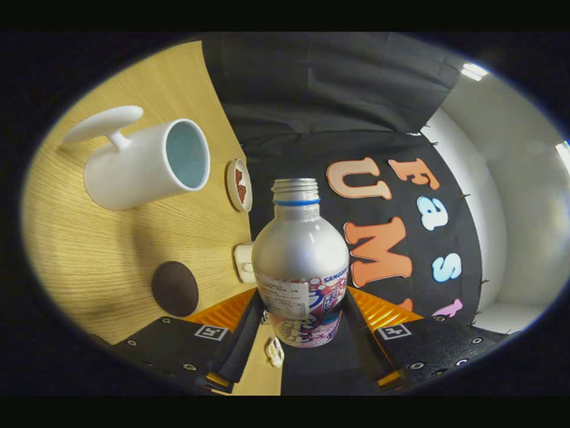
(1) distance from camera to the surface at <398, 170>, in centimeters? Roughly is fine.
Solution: The camera is 91 centimeters from the surface at <398, 170>.
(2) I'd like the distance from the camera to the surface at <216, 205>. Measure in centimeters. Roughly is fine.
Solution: I'd say 43 centimeters.
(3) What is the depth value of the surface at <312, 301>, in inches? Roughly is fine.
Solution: Estimated at 4 inches.
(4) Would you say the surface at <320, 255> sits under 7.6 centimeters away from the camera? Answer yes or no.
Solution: No
